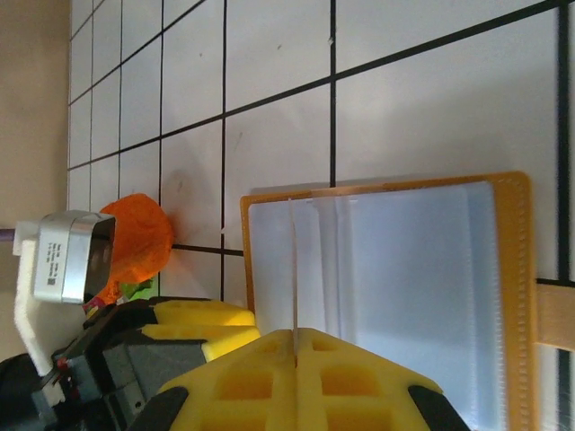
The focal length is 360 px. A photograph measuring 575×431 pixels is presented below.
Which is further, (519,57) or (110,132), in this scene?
(110,132)

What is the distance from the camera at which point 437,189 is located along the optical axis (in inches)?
5.85

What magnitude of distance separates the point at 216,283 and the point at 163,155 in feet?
0.449

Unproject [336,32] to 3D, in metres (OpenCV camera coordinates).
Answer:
(0.027, -0.101, 0.191)

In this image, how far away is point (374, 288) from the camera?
16.3cm

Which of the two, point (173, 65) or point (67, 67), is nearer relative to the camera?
point (173, 65)

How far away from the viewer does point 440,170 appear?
0.151 metres

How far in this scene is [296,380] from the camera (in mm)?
66

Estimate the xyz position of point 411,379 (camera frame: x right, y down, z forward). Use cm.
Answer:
(2.3, 3.0, 6.5)

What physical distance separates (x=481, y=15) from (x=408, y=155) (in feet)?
0.200

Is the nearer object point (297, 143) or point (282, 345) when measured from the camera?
point (282, 345)

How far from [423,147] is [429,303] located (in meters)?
0.067

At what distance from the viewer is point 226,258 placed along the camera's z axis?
0.257 meters

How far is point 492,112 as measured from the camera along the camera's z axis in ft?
0.450

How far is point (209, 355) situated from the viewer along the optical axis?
0.560ft

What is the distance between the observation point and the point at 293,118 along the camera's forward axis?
0.697ft

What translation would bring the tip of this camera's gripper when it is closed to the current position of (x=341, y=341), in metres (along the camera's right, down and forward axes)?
(0.011, -0.006, -0.011)

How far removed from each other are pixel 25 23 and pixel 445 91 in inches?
27.63

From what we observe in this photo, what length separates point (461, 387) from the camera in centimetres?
14.1

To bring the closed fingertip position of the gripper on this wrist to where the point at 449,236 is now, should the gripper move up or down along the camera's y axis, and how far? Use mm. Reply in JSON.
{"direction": "up", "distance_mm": 27}

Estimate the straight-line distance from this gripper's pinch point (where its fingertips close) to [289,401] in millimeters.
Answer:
34

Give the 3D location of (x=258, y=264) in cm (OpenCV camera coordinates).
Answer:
(-1.8, 2.8, 21.9)

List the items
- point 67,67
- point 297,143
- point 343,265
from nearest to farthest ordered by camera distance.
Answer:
point 343,265
point 297,143
point 67,67

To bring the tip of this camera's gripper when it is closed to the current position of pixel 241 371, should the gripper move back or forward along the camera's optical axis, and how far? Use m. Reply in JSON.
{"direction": "back", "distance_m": 0.022}

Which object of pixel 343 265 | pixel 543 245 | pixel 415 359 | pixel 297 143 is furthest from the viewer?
pixel 297 143

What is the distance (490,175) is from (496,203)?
0.037 feet

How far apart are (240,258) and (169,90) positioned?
0.179 meters
